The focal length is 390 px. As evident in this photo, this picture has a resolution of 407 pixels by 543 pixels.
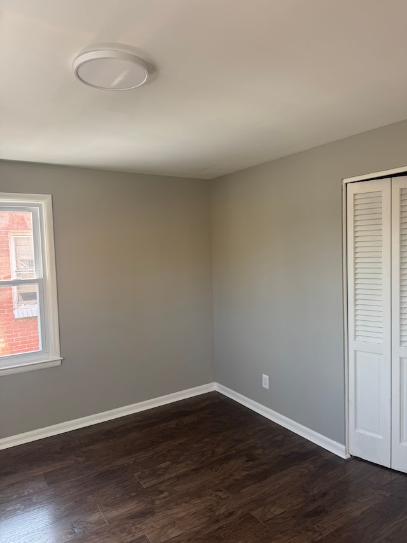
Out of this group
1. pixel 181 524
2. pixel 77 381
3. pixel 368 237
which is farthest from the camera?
pixel 77 381

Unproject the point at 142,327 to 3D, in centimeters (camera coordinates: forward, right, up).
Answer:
(377, -59, -54)

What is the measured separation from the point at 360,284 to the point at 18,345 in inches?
109

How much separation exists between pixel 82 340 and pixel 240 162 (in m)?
2.10

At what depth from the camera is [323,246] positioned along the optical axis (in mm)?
2934

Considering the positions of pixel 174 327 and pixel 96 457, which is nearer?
pixel 96 457

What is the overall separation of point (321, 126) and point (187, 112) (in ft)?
2.93

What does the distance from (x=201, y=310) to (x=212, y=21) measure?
313 centimetres

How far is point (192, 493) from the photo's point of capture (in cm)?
252

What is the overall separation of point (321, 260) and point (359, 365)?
0.80m

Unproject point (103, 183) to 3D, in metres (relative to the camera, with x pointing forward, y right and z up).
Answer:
(3.51, -0.91, 0.80)

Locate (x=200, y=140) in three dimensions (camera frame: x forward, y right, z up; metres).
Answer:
(2.65, -0.02, 0.90)

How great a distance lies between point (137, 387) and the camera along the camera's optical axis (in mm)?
3762

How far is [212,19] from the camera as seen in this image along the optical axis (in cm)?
125

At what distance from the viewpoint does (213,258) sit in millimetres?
4160

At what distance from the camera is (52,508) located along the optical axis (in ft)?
7.93

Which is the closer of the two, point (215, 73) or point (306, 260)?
point (215, 73)

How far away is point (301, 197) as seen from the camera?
10.1 ft

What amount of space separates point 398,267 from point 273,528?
1.75m

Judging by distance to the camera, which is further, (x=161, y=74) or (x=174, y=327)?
(x=174, y=327)

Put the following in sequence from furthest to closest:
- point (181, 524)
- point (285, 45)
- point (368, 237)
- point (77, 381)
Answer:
point (77, 381) > point (368, 237) > point (181, 524) > point (285, 45)

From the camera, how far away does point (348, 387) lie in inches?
111

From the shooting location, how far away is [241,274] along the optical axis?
3.78 meters
